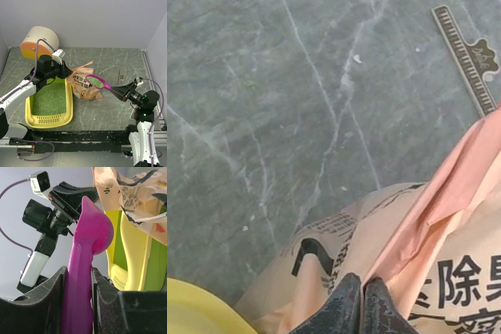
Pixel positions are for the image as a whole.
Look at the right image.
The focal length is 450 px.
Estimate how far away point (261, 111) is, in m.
0.39
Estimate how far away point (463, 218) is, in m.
0.15
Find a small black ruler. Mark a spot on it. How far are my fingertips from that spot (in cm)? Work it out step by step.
Where the fingertips would meet: at (366, 283), depth ≈ 14.9 cm
Small black ruler: at (462, 44), depth ≈ 50.0 cm
Ahead = object depth - fingertip depth = 50.0 - 14.9 = 35.1 cm
Right of the fingertips ≈ 9.3 cm
Down from the fingertips ≈ -22.7 cm
Distance = √(ahead² + right² + down²) = √(35.1² + 9.3² + (-22.7)²) = 42.8 cm
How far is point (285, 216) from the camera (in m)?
0.37
